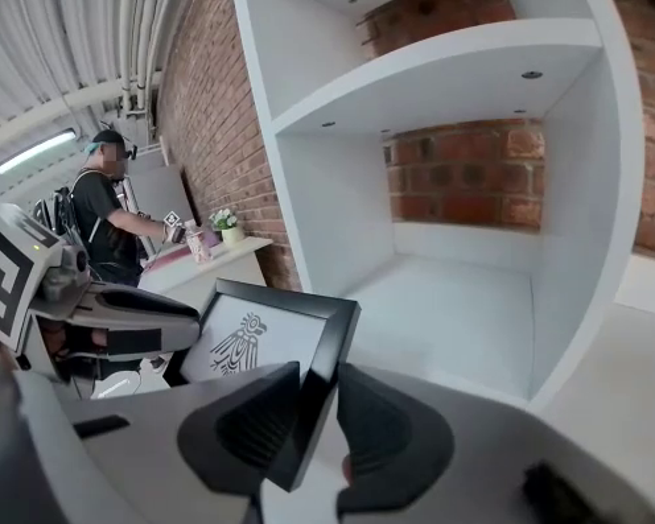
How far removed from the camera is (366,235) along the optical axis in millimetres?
327

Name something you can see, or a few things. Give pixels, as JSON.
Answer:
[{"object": "person", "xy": [103, 213]}]

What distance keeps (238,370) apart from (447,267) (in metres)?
0.336

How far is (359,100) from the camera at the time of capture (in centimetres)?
13.4

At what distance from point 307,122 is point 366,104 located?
0.190 ft

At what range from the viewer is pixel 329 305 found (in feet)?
0.400

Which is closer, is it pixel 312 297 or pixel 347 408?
pixel 347 408

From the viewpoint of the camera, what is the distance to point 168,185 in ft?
5.089

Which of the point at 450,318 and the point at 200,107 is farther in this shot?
the point at 200,107

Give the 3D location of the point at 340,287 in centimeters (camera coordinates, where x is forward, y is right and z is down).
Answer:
(30.0, 1.9, 3.8)

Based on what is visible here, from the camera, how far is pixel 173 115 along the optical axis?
4.486 feet

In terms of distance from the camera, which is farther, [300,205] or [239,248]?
[239,248]

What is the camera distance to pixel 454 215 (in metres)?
0.371

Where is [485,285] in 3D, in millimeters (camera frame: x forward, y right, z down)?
(248, 229, 34)

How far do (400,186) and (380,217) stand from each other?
5.37 inches

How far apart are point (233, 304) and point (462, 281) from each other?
0.305m

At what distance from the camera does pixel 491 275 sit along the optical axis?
265 millimetres

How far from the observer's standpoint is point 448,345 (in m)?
0.182
